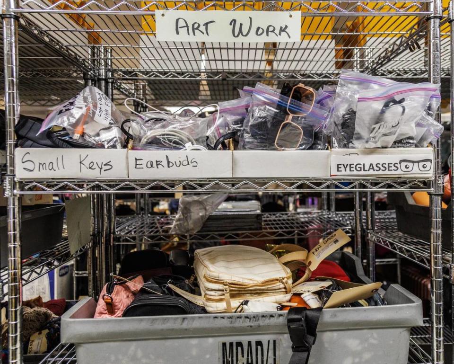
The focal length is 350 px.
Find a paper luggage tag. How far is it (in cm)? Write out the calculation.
Pixel: (350, 292)
Edges: (325, 304), (381, 286)
Apparent size = sqrt((381 - 325)^2 + (304 - 286)^2) = 59 px
Actual size ≈ 12.4 cm
Distance = focal length * actual size / apparent size = 350 * 12.4 / 59 = 73.6 cm
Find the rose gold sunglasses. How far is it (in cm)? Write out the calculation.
Pixel: (291, 125)
Edges: (283, 150), (306, 86)
Apparent size = sqrt((306 - 283)^2 + (150 - 86)^2) = 68 px
Actual size ≈ 14.4 cm
Distance = focal length * actual size / apparent size = 350 * 14.4 / 68 = 74.1 cm
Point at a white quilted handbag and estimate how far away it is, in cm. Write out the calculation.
Pixel: (244, 275)
Edges: (172, 287), (308, 270)
Apparent size = sqrt((308 - 172)^2 + (287 - 270)^2) = 137 px
Actual size ≈ 30.6 cm
Distance = focal length * actual size / apparent size = 350 * 30.6 / 137 = 78.2 cm
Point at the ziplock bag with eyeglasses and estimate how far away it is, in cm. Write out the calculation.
Pixel: (282, 119)
Edges: (242, 132), (327, 110)
Apparent size = sqrt((327 - 242)^2 + (132 - 110)^2) = 88 px
Actual size ≈ 18.7 cm
Distance = focal length * actual size / apparent size = 350 * 18.7 / 88 = 74.4 cm
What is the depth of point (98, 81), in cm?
108.4
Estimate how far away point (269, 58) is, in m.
1.06
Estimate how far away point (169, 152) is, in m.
0.72
